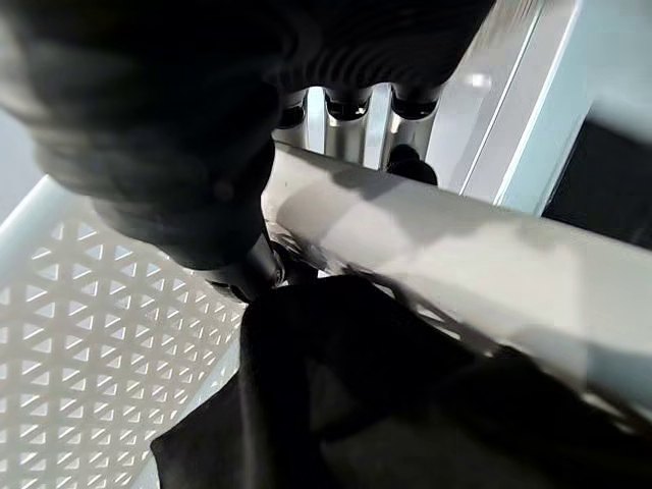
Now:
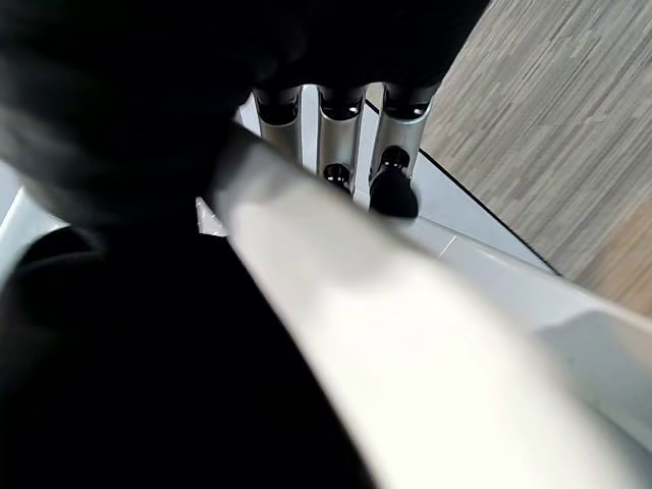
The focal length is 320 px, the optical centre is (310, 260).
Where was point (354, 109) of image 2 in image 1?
on the gripper
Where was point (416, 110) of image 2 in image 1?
on the gripper
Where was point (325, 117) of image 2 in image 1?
on the gripper
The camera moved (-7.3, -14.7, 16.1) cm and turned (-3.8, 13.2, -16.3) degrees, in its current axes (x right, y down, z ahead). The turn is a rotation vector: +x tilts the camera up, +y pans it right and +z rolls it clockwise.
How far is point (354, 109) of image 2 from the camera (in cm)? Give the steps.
In image 1: it moves with the camera, so can't triangulate
Estimated depth ≈ 12.3 cm
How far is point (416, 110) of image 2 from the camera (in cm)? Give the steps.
In image 1: it moves with the camera, so can't triangulate
Estimated depth ≈ 11.6 cm
